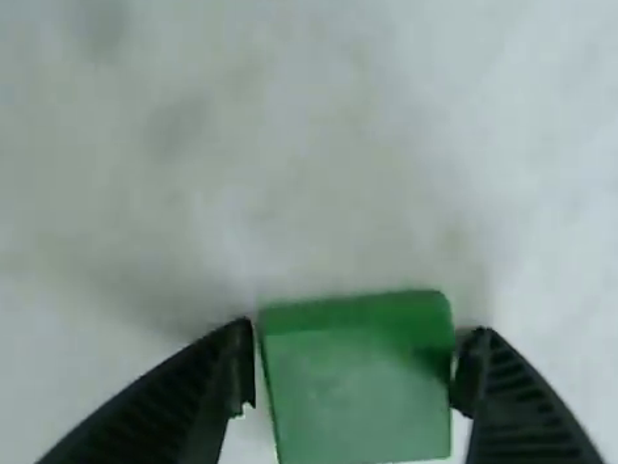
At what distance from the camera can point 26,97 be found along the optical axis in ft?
0.33

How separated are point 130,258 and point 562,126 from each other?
3.21 inches

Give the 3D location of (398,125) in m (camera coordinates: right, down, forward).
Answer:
(0.015, -0.019, 0.104)

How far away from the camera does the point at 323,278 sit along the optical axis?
115 millimetres

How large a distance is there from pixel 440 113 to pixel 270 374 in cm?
5.8

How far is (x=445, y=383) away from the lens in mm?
117

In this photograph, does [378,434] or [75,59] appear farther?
[378,434]

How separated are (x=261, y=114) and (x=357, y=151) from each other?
0.059 feet

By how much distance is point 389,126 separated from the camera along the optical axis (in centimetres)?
10.4

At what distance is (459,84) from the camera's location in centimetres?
10.2

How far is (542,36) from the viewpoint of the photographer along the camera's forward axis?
100 mm

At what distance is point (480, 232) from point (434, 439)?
0.04m

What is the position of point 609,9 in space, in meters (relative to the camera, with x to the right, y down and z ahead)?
(0.048, -0.036, 0.099)

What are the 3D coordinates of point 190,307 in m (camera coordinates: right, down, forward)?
(-0.023, 0.015, 0.116)

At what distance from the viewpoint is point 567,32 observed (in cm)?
10.0

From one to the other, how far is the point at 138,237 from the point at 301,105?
0.04 m

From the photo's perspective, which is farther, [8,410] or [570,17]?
[8,410]

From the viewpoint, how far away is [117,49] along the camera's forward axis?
98 mm

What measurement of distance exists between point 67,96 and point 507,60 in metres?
0.07

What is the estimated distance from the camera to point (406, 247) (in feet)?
0.37
